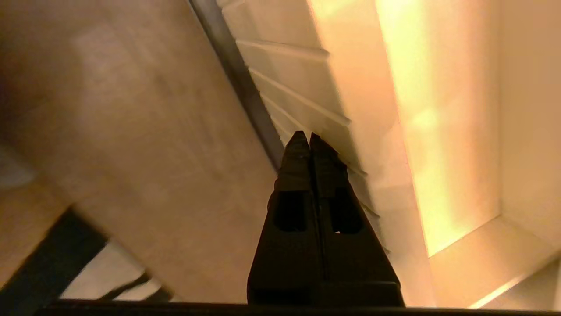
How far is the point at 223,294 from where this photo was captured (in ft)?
2.051

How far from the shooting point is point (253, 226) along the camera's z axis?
1.926 ft

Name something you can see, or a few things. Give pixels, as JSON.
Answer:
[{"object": "dark handle strip", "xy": [245, 96]}]
